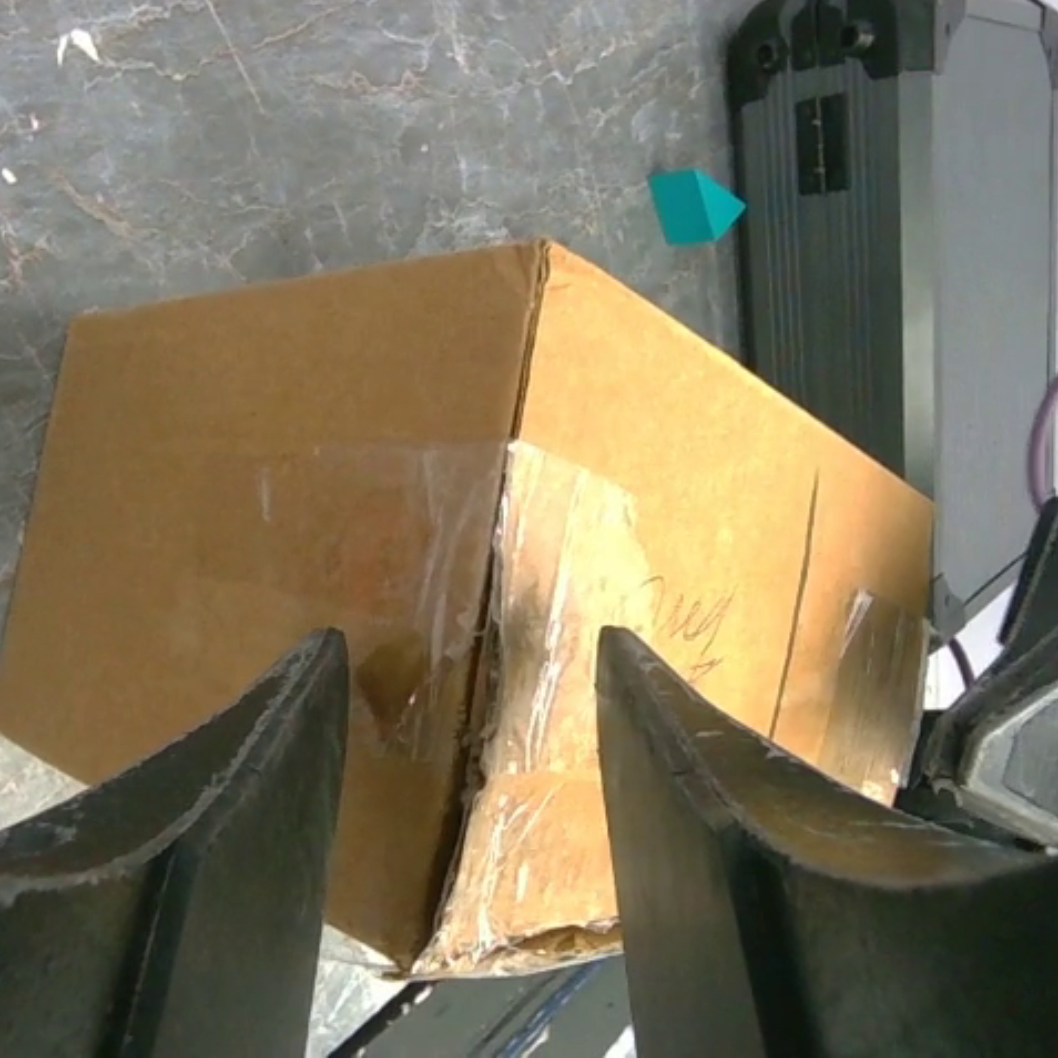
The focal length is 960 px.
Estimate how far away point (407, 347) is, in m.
0.160
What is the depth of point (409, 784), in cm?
14.3
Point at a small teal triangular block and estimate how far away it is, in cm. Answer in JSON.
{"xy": [697, 205], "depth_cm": 43.3}
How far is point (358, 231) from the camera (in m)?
0.318
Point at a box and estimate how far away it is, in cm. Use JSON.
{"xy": [422, 453], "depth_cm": 15.3}
